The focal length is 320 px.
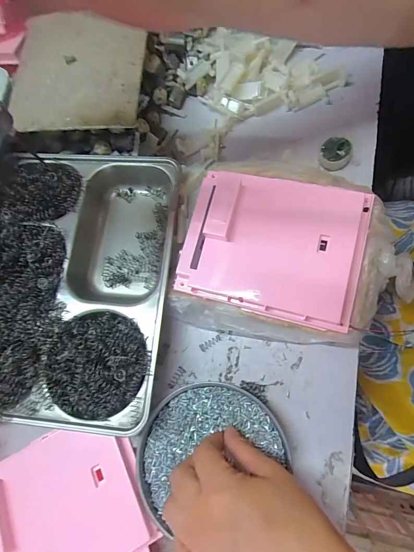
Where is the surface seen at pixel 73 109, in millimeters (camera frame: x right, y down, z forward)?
(-142, -178, 336)

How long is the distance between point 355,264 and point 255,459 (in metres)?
0.182

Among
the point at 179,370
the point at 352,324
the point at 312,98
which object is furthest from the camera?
the point at 312,98

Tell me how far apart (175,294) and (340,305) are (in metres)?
0.150

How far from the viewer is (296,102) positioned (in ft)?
1.224

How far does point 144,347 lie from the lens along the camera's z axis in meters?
0.292

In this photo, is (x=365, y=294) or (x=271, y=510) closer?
(x=271, y=510)

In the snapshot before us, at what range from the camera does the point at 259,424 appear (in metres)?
0.288

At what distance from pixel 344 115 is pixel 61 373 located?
0.410 meters

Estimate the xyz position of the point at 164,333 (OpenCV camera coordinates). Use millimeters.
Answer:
(-45, 61, 335)

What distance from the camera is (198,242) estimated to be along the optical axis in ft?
0.974

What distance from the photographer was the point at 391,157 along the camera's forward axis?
0.871m

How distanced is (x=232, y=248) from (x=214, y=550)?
0.729ft

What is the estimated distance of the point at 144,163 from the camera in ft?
1.168

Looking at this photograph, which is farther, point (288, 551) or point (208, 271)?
point (208, 271)

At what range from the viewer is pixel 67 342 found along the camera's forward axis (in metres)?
0.288

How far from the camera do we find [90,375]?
0.286 m

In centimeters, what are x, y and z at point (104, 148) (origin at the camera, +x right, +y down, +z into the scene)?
(-11.8, -14.5, 36.1)

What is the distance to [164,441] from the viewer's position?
0.975 ft

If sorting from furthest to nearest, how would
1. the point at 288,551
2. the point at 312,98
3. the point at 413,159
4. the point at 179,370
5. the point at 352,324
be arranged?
the point at 413,159 > the point at 312,98 > the point at 179,370 > the point at 352,324 > the point at 288,551

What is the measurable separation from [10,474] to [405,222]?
0.526m

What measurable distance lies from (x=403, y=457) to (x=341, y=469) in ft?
0.391

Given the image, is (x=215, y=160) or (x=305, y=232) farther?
(x=215, y=160)
